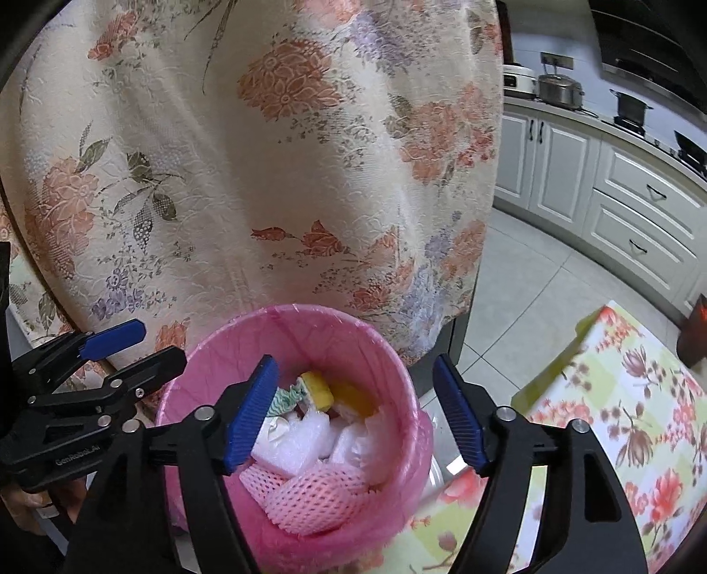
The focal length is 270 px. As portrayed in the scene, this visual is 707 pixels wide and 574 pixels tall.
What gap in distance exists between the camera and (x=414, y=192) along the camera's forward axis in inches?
12.50

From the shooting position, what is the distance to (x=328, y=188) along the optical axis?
225 millimetres

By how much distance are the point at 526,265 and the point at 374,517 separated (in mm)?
1432

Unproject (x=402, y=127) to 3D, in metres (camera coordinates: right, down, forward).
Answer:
(0.053, -0.183, 0.261)

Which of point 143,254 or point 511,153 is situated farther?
point 511,153

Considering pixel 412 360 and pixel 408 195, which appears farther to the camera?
pixel 412 360

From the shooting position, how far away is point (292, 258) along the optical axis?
11.23 inches

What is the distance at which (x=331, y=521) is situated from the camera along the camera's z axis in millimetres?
175

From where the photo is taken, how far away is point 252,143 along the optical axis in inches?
7.70

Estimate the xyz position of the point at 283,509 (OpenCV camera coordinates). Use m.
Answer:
(-0.068, 0.205, 0.189)

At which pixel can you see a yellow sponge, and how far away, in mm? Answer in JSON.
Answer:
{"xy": [317, 391], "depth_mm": 309}

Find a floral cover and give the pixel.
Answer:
[618,419]

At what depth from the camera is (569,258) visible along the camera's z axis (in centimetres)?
118.9

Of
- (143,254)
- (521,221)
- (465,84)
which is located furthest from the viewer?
(521,221)

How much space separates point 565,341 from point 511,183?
1.05m

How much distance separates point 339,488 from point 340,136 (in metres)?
0.31

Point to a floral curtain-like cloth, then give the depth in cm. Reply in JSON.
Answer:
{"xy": [265, 154], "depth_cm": 20.4}

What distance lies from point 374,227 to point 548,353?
0.99m

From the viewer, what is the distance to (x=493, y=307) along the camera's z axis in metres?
1.07

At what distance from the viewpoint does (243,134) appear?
190 millimetres
